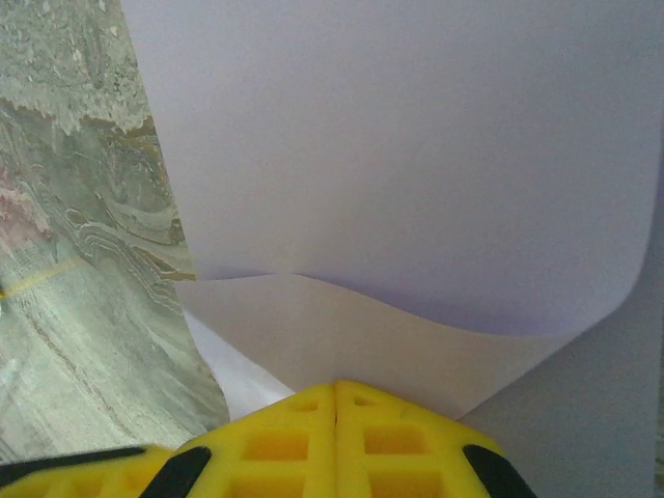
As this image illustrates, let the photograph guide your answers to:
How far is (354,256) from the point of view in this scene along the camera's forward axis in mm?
80

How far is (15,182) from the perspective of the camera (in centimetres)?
18.0

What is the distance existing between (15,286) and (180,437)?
0.155 metres

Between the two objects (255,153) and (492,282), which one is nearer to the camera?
(492,282)

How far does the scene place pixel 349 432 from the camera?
0.222ft

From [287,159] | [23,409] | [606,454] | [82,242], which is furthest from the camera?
[23,409]

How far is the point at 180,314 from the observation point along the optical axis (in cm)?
12.7

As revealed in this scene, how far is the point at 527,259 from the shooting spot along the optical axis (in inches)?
2.39

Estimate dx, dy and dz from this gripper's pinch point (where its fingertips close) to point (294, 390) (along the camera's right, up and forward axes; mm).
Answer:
(-11, -1, 10)

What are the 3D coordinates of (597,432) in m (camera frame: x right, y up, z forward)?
(0.041, -0.028, 0.062)

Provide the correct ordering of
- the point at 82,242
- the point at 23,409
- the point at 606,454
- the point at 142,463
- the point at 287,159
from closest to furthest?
the point at 606,454
the point at 287,159
the point at 142,463
the point at 82,242
the point at 23,409

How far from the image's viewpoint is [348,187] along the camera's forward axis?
0.249ft

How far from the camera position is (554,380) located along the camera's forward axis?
0.063 m

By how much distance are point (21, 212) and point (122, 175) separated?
10.4 cm

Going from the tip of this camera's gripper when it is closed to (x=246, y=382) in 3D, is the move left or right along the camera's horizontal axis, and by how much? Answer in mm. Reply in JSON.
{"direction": "left", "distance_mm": 26}

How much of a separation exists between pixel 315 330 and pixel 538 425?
0.155 feet

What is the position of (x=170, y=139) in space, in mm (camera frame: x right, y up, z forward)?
(-41, 28, 102)

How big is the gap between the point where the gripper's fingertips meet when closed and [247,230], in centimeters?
4.5

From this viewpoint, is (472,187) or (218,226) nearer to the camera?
(472,187)

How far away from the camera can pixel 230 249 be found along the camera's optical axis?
10.2 centimetres

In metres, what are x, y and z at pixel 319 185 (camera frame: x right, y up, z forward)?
(-0.003, 0.013, 0.080)

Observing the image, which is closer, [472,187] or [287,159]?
[472,187]

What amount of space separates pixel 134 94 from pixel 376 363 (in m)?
0.092

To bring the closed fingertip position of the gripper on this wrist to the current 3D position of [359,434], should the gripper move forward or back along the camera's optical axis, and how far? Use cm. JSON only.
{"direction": "back", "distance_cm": 2.6}

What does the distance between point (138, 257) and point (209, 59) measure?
7.3 cm

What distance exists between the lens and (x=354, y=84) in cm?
6.9

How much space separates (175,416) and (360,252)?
0.387 feet
